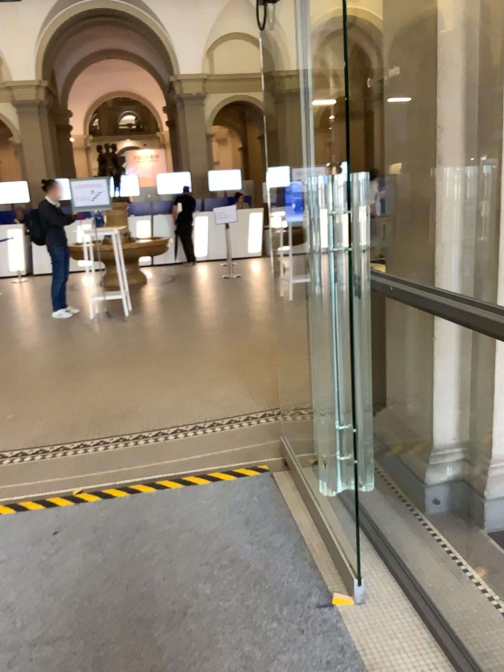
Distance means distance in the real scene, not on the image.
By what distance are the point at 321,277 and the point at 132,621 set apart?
1423mm

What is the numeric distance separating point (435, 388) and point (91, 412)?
260 centimetres

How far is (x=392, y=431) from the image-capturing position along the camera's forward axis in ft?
10.2

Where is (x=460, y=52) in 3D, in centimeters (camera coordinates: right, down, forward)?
(84, -114, 235)

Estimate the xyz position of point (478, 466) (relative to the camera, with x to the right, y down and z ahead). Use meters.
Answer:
(1.04, 0.60, 2.65)

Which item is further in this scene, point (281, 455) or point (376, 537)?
point (281, 455)

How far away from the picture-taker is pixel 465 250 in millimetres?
2553

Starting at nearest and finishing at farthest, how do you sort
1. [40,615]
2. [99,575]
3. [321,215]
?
1. [321,215]
2. [40,615]
3. [99,575]

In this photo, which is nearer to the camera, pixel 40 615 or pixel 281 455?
pixel 40 615

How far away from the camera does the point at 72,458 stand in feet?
11.5

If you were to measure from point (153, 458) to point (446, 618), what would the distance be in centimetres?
193

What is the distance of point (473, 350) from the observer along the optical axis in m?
2.64

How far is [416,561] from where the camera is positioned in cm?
236

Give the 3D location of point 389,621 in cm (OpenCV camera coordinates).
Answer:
(48, 100, 203)

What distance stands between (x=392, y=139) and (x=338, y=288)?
1.20 meters

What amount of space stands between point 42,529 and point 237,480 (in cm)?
100

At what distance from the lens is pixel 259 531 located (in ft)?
8.61

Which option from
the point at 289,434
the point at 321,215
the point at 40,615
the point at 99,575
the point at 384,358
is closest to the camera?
the point at 321,215

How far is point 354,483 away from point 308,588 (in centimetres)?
44

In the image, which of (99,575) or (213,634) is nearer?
(213,634)

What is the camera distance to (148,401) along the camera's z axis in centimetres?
440

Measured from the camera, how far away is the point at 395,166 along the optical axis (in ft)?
9.22

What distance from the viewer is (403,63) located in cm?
265
